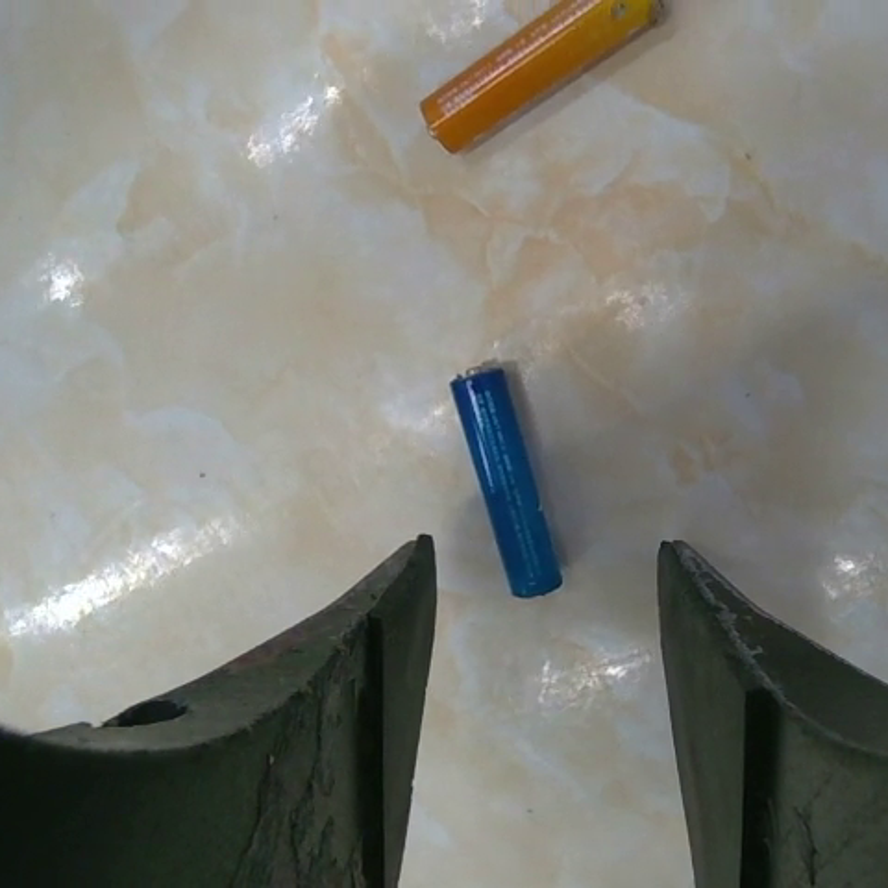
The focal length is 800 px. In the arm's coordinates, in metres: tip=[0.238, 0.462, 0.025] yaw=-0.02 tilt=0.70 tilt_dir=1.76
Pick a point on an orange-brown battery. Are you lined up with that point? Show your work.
Orange-brown battery: at (574, 45)
Where the gripper would land if lowered vertically: (547, 556)
Error right in the picture ≈ 0.006 m
Error up in the picture ≈ 0.088 m
Picture right, in the arm's axes = (cos(yaw), sin(yaw)) = (cos(-0.02), sin(-0.02)) = (1.000, -0.020)
Picture up, in the arm's axes = (-sin(yaw), cos(yaw)) = (0.020, 1.000)
Move = error right × picture right + error up × picture up = 0.006 × (1.000, -0.020) + 0.088 × (0.020, 1.000) = (0.008, 0.088) m
Target = tip + move = (0.238, 0.462) + (0.008, 0.088) = (0.246, 0.550) m
Length of the move = √(0.008² + 0.088²) = 0.088 m
Lined up (within 0.02 m)? 0.088 ≥ 0.02, so no
